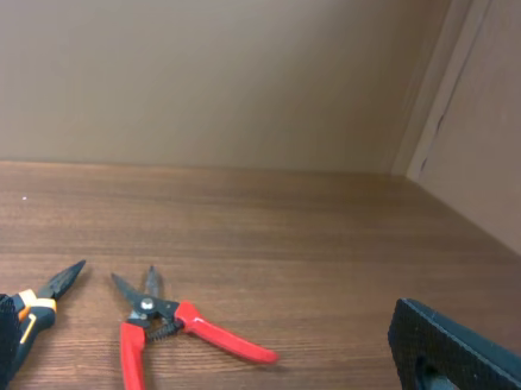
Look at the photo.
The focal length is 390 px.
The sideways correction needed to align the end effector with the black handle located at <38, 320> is 13.3 cm left.
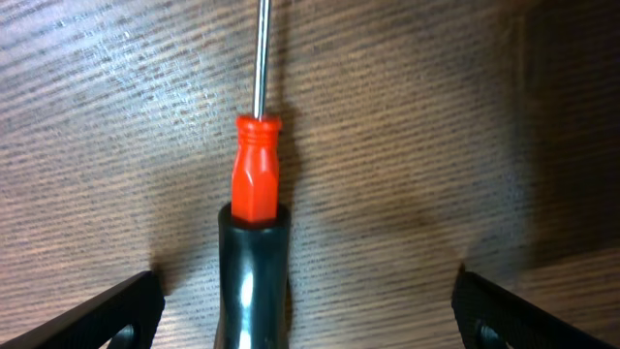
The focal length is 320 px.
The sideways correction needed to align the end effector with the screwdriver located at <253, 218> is 1.2 cm left.
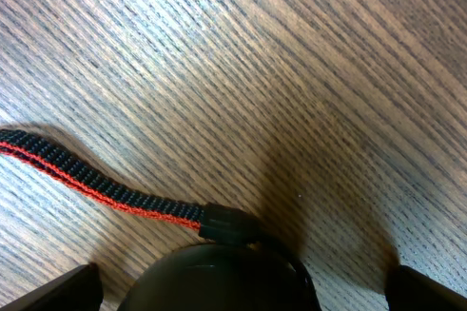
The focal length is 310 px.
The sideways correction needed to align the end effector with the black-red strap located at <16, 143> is 5.9 cm left.
